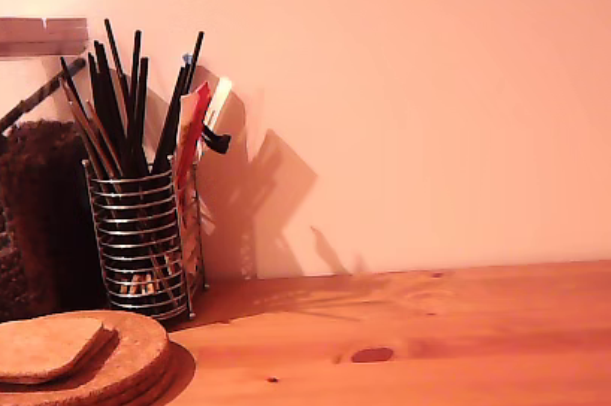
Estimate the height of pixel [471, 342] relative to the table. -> Its height is 0 mm.
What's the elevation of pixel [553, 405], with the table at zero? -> Its height is 0 mm.
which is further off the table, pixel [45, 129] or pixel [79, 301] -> Pixel [45, 129] is higher.
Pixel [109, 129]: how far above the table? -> It's 198 mm up.
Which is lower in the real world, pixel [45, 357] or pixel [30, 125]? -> Pixel [45, 357] is lower.
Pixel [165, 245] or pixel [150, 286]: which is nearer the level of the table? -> Pixel [150, 286] is lower.
